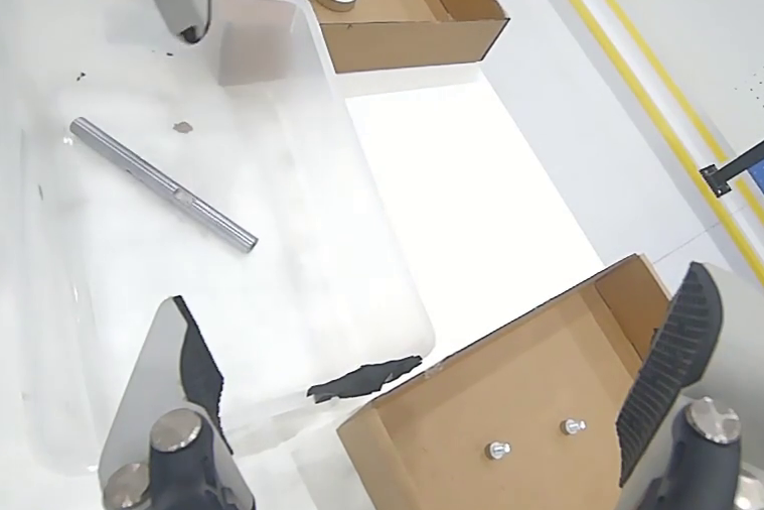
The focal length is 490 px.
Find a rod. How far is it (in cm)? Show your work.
Position in the image: (163, 181)
Opposite edges: (71, 122), (253, 248)
Span in pixels = sqrt((253 - 71)^2 + (248 - 122)^2) = 221 px
Real span ≈ 15.4 cm
Distance from the camera = focal length * real span / span in pixels = 490 * 15.4 / 221 = 34.1 cm
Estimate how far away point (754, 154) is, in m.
1.730
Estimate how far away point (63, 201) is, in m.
0.320
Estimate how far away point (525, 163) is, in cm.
55.2
